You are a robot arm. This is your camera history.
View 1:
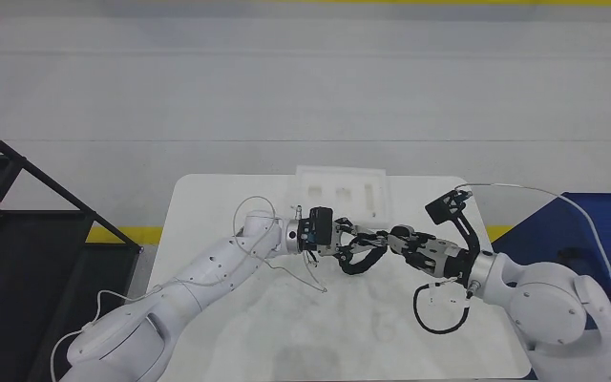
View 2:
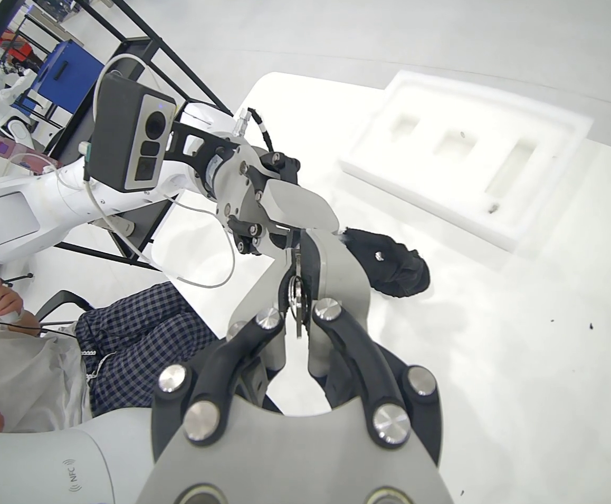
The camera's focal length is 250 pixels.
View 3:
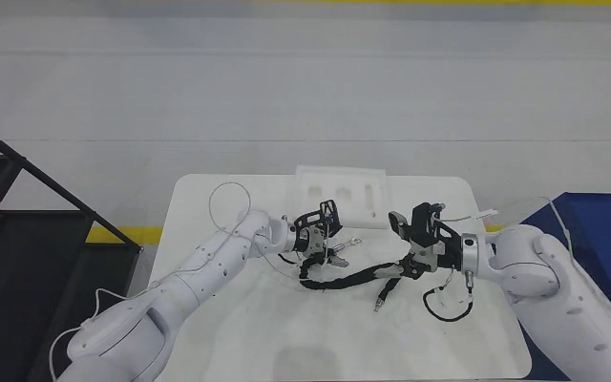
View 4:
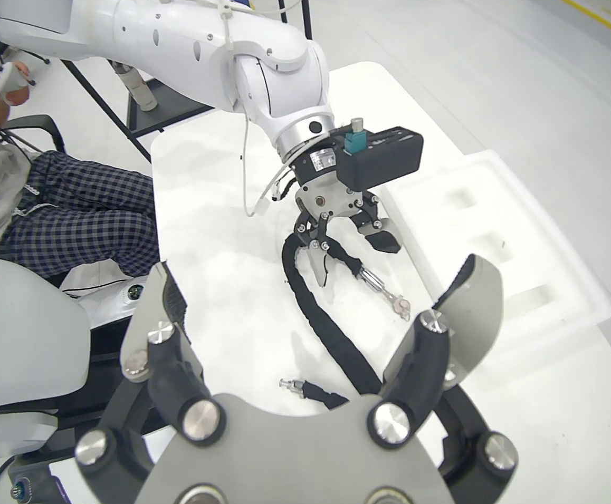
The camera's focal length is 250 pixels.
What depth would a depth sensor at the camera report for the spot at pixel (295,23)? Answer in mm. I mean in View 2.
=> About 1607 millimeters.
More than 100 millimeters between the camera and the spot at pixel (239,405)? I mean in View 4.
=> No.
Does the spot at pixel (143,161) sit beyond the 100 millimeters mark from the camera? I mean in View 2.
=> Yes.
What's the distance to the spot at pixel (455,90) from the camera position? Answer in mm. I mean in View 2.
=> About 387 millimeters.
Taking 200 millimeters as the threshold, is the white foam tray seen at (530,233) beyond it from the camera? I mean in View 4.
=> Yes.
